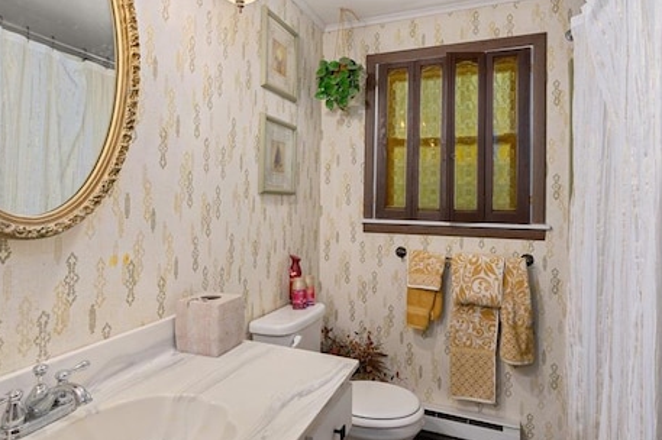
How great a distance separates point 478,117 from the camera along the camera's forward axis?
7.65 feet

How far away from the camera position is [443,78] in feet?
7.83

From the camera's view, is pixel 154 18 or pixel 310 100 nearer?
pixel 154 18

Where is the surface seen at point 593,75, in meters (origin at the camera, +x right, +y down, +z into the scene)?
(0.95, -0.53, 1.55)

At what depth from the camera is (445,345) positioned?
2.41 m

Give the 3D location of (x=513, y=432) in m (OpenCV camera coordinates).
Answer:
(0.93, 1.09, 2.26)

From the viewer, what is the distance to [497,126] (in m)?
2.31

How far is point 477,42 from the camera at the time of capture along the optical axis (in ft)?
7.61

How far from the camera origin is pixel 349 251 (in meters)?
2.58

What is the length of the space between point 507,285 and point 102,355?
189 cm

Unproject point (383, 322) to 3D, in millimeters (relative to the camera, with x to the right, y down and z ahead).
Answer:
(302, 597, 2516)

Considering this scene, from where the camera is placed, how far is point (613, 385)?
4.26ft

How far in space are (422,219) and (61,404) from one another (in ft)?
6.35

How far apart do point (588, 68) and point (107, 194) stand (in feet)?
5.63

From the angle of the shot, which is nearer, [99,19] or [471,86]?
[99,19]

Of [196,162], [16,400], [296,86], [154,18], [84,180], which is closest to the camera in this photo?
[16,400]

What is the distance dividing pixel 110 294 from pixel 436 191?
1806 mm

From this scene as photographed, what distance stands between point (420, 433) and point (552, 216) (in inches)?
54.2

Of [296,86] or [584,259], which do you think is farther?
[296,86]

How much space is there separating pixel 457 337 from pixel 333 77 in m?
1.59

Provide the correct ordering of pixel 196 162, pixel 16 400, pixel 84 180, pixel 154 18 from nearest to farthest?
pixel 16 400 < pixel 84 180 < pixel 154 18 < pixel 196 162

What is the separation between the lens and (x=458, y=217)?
236 centimetres

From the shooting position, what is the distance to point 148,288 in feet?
4.05
